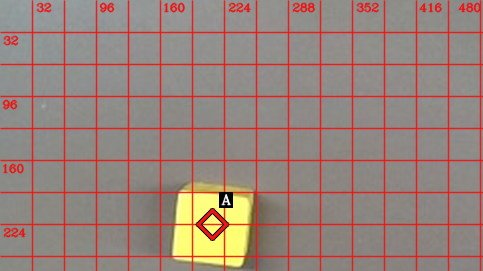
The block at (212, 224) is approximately 5.4 cm in width.
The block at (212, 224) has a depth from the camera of 53.0 cm.
